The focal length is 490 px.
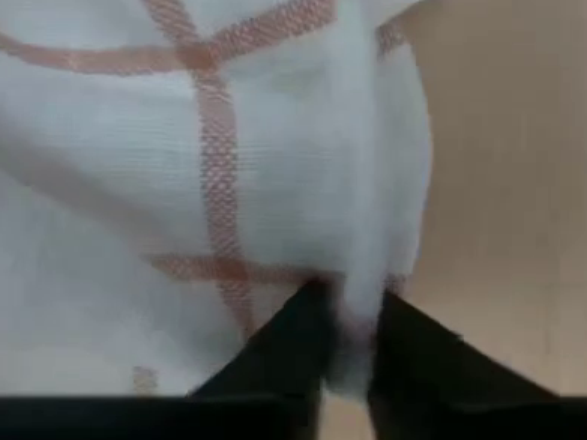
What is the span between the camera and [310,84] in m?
0.099

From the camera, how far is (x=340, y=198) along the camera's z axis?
103 millimetres

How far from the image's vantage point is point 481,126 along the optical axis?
0.347ft

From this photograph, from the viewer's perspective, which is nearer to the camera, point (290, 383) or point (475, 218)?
point (290, 383)

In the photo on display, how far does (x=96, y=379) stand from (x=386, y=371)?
0.075 m

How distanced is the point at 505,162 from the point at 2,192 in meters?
0.111

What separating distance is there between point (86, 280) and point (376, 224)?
0.067 metres

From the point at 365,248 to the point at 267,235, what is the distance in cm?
2.1

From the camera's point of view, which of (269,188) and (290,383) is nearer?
(290,383)

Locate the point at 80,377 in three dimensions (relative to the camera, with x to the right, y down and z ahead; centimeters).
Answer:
(-5.1, 3.8, 11.6)

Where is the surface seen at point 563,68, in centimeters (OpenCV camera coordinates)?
(5.7, -3.2, 10.1)

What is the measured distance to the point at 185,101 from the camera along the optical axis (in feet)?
0.329

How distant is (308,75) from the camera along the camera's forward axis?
99 mm

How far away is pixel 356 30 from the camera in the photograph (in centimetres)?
9.6

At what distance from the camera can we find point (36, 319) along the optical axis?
0.113 metres

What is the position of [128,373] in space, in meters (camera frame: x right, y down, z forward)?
(-0.039, 0.036, 0.115)

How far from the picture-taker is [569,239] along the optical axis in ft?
0.361

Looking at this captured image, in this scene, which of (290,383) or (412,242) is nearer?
(290,383)

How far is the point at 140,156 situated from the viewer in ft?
0.326

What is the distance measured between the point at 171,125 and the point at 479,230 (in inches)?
2.85
